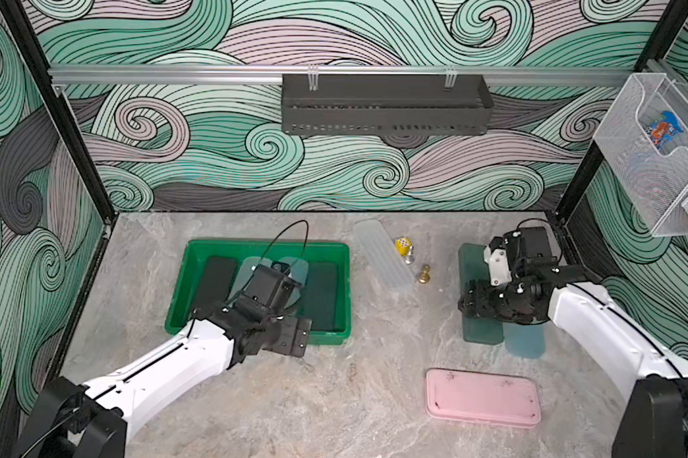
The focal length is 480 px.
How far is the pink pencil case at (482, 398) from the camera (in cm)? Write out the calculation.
Physical size ≈ 21.2 cm
Endpoints: (424, 392), (540, 403)
Size in pixels = √((540 - 424)² + (403 - 392)²) = 117 px
Depth = focal length · physical size / size in pixels = 480 · 21.2 / 117 = 87.0 cm
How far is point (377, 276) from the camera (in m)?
1.10
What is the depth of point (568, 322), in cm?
60.5
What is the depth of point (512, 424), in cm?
88.2
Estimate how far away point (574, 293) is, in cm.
60.2
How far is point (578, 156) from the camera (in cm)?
114.0
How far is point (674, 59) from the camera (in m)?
0.90
